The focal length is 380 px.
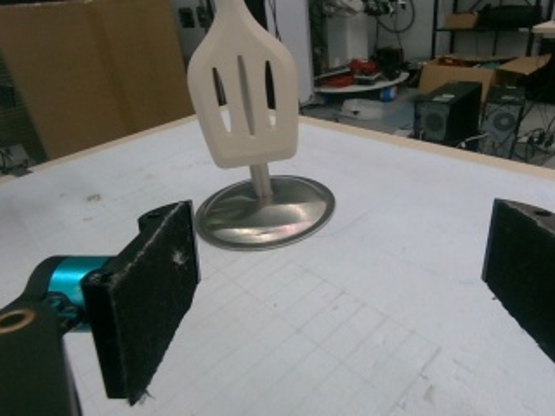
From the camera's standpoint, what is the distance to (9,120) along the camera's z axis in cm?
231.1

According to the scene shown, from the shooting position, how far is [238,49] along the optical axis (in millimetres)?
267

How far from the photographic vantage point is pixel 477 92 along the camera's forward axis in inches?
69.48

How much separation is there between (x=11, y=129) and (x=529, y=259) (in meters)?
2.829

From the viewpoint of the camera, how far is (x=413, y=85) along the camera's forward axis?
322.7 centimetres

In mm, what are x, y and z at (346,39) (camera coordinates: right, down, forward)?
(571, -1404, 3086)

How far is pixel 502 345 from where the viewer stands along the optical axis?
22.2 centimetres

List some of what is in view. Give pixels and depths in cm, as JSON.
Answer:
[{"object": "spatula blade", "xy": [241, 96], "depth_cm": 27.9}]

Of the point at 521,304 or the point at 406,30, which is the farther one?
the point at 406,30

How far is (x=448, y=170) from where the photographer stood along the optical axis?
42.4 cm

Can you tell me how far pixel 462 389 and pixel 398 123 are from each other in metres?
2.538

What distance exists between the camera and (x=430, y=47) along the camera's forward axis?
3227 millimetres

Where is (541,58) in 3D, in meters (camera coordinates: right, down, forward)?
(1.758, -0.999, 2.377)

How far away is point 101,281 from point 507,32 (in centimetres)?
356.3

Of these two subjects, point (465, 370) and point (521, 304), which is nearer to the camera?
point (521, 304)

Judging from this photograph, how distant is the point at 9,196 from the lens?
1.723ft

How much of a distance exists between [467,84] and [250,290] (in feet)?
6.245

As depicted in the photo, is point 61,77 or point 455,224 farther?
point 61,77
